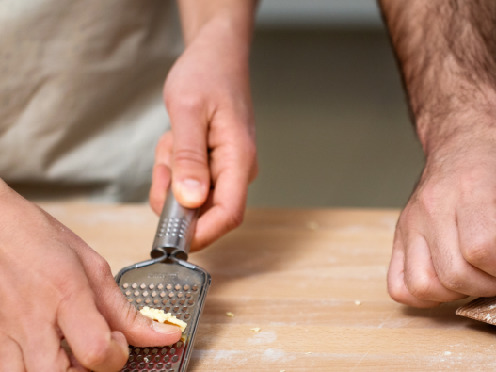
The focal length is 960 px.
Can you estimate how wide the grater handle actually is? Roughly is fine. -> Around 0.03 m.
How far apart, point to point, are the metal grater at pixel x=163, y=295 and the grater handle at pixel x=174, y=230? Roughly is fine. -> Around 0.06 m.
